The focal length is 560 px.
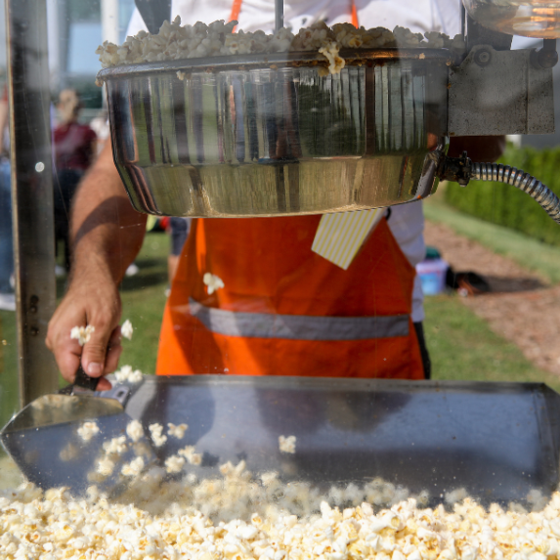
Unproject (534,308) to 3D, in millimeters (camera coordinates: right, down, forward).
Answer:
(1644, 183, 3644)

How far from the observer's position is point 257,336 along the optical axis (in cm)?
114

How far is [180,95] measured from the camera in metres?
0.51

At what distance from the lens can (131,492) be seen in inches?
32.9

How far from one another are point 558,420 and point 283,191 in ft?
2.27

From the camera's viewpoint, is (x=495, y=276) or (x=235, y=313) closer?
(x=235, y=313)

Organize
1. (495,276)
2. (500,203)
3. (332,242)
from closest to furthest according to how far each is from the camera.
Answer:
(332,242) < (500,203) < (495,276)

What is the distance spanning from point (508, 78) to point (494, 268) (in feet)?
6.06

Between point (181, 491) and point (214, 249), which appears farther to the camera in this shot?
point (214, 249)

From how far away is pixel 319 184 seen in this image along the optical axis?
1.74ft

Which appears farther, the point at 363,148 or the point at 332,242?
the point at 332,242

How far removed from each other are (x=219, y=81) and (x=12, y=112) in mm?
591

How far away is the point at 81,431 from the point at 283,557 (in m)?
0.42

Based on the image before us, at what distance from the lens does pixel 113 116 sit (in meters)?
0.57

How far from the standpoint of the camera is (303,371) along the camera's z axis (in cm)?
114

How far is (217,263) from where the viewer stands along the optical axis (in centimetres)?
113

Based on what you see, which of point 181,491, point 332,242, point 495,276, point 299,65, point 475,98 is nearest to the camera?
point 299,65

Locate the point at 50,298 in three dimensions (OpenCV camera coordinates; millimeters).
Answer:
(-403, 33, 993)

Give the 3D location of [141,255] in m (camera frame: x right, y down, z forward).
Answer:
(-0.26, -0.05, 1.07)

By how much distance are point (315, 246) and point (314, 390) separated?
272 millimetres

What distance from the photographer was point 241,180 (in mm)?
524

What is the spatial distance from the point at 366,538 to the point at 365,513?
0.06 meters

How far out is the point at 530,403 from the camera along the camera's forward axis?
100 cm
